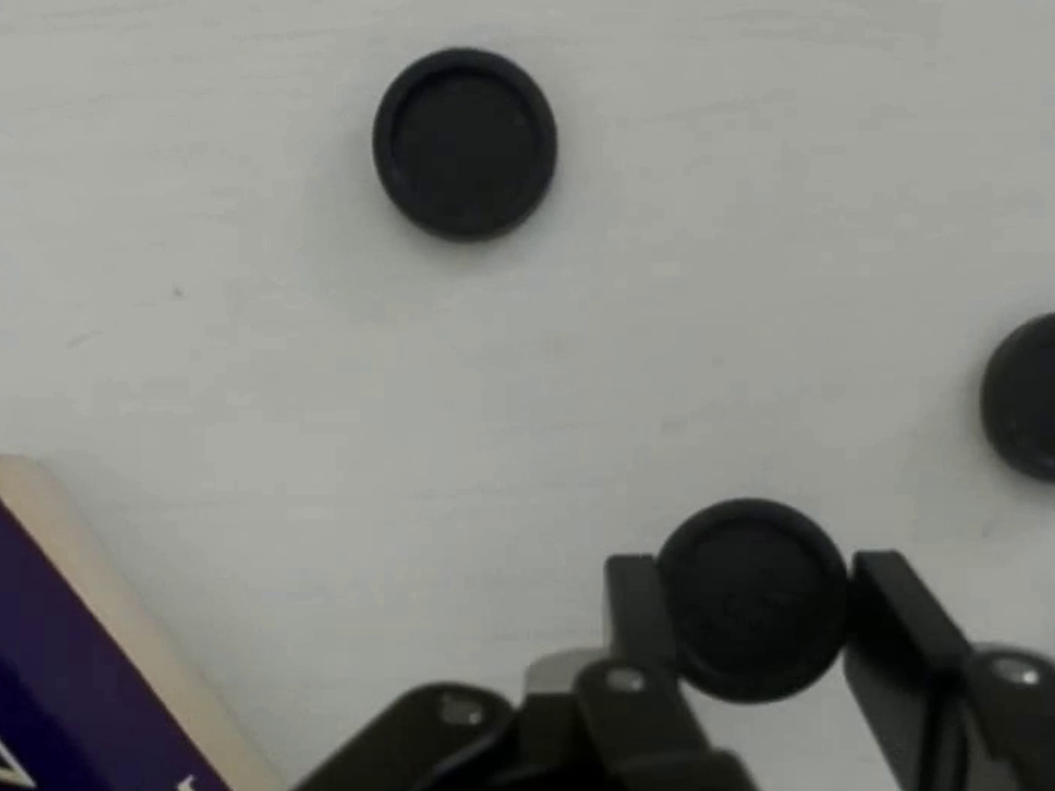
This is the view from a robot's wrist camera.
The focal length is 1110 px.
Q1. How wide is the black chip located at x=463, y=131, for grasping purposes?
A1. It's about 0.030 meters across.

